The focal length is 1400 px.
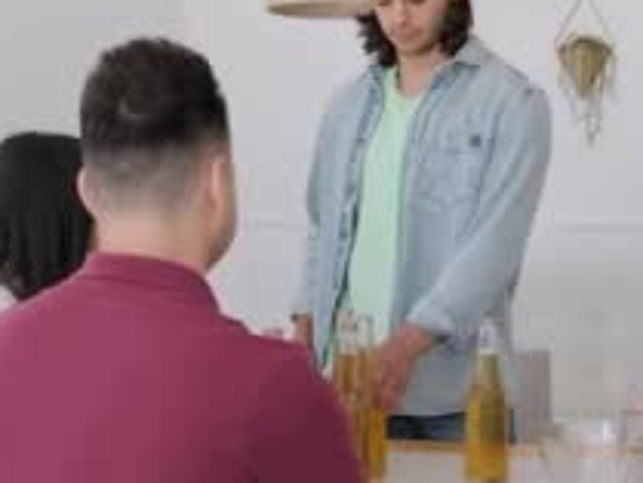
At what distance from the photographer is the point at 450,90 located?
222cm

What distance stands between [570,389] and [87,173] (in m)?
3.14

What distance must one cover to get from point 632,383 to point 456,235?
213 centimetres

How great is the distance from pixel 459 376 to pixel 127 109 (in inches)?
42.0

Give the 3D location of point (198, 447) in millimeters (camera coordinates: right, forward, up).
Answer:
(-99, 1134, -165)

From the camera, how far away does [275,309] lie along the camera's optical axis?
471cm

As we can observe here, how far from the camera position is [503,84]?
86.3 inches

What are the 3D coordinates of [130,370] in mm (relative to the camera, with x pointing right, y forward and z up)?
(-155, 1145, -105)

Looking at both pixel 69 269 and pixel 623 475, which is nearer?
pixel 623 475

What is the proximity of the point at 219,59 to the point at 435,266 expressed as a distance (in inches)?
104

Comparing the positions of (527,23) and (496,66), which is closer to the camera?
(496,66)

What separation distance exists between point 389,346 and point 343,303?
303 mm

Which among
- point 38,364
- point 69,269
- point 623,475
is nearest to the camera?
point 38,364

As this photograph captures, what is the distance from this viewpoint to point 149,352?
1147 mm

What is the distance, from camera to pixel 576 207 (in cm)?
432

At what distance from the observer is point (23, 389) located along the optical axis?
3.90 feet

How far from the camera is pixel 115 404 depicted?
1.14 metres

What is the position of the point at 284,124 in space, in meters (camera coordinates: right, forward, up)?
(-0.12, 4.67, 0.39)

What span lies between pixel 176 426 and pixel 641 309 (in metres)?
3.28

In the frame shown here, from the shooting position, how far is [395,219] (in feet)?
7.35

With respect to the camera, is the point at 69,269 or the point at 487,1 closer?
the point at 69,269

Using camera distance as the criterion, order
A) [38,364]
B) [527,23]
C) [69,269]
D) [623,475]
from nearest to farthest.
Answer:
[38,364], [623,475], [69,269], [527,23]

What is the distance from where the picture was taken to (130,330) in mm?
1161
